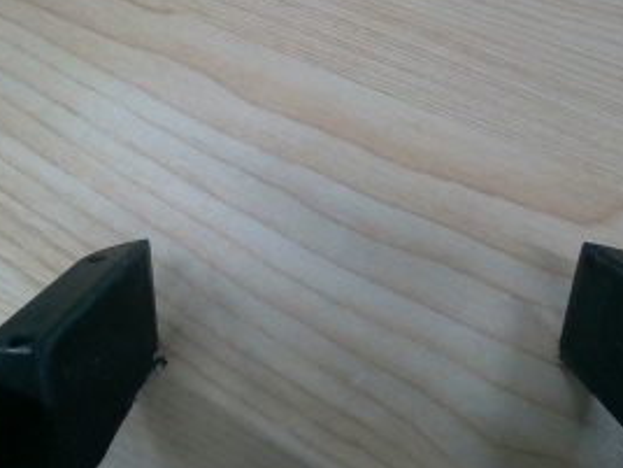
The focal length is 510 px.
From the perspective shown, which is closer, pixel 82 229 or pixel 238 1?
pixel 82 229

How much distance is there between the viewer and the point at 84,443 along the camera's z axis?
67mm

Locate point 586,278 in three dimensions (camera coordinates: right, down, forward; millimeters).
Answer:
(46, 7, 84)

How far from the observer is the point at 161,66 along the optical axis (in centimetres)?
14.0

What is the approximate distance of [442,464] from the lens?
0.093 meters

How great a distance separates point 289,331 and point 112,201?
53 mm

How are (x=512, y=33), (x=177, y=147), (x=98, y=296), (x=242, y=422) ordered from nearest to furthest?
(x=98, y=296) < (x=242, y=422) < (x=177, y=147) < (x=512, y=33)

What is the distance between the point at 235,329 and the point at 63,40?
102 millimetres

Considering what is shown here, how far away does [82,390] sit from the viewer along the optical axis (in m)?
0.066

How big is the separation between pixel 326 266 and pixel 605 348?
55 millimetres

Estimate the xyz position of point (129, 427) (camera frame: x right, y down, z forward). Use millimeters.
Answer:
(-35, 37, 95)

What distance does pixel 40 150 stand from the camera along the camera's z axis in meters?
0.126

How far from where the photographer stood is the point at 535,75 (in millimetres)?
140

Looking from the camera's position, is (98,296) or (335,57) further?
(335,57)

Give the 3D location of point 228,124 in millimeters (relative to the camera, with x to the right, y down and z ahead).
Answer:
(-21, -28, 131)

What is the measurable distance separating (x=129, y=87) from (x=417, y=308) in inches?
3.74

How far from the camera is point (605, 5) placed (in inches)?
6.05

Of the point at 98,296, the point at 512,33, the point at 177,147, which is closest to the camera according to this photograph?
the point at 98,296

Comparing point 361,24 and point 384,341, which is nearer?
point 384,341

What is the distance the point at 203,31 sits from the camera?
147mm

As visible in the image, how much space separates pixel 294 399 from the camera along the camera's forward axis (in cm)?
9.8

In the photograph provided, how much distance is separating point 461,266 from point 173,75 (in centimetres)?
9.1

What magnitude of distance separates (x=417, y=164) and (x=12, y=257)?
0.317ft
